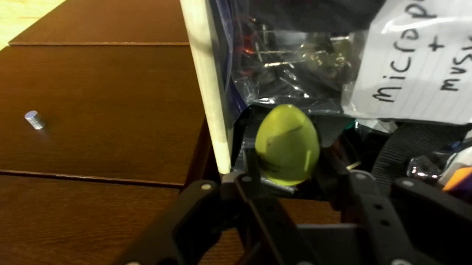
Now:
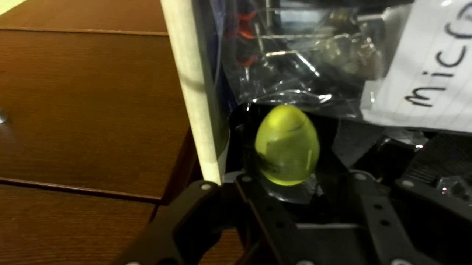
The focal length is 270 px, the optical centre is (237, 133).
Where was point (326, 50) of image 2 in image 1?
[311, 62]
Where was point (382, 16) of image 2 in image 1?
[347, 38]
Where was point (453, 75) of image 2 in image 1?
[405, 77]
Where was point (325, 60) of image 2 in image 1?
[310, 69]
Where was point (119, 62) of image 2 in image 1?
[135, 71]
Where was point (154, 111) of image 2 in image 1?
[171, 113]
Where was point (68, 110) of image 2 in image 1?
[97, 116]
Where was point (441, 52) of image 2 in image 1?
[393, 61]
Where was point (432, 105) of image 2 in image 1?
[394, 100]
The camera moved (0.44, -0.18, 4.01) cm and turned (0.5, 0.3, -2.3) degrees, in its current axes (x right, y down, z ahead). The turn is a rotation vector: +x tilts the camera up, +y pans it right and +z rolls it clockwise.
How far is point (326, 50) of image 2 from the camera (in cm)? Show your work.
Same point in image 1: (311, 62)
Lens distortion: small
Corrected for the turn = (311, 62) rotated by (-0.5, -0.3, 2.3) degrees = (312, 68)
Disparity in y = 68 − 50 = 18 px
Pixels from centre = 68 − 133 = -65 px
Depth = (focal length × move down − pixels from centre × move ahead) ÷ disparity = (270 × (-0.18) − (-65) × 4.01) ÷ 18 = (-48.6 − (-260.65)) ÷ 18 = 212.05 ÷ 18 = 11.8 cm
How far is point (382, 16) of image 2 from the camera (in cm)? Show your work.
Same point in image 1: (347, 38)
Lens distortion: small
Corrected for the turn = (347, 38) rotated by (-0.5, -0.3, 2.3) degrees = (349, 45)
Disparity in x = 349 − 382 = -33 px
Pixels from centre = 349 − 237 = 112 px
Depth = (focal length × move right − pixels from centre × move ahead) ÷ disparity = (270 × 0.44 − 112 × 4.01) ÷ (-33) = (118.8 − 449.12) ÷ (-33) = -330.32 ÷ (-33) = 10.0 cm
